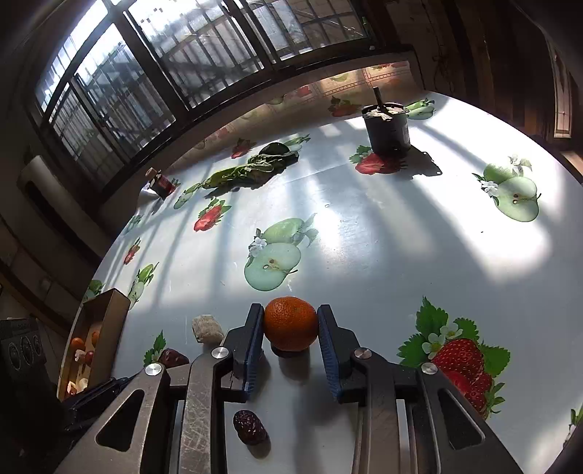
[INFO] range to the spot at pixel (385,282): 15cm
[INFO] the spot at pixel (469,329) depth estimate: 10cm
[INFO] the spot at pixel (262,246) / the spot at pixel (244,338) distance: 15cm
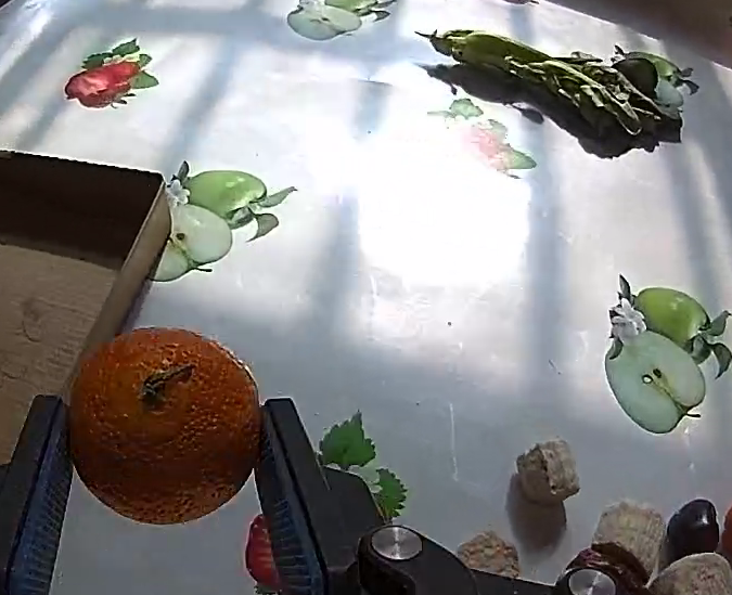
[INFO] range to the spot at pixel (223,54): 46cm
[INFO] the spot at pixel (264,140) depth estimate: 40cm
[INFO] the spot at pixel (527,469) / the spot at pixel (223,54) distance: 36cm
